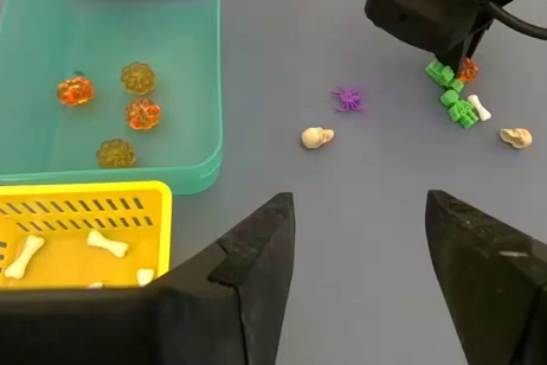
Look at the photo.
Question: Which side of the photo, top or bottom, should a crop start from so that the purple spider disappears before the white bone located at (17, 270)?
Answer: top

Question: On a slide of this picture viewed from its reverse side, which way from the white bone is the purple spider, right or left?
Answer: left

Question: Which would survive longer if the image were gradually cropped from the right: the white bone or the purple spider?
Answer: the white bone

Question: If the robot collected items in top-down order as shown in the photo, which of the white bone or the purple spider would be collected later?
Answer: the white bone

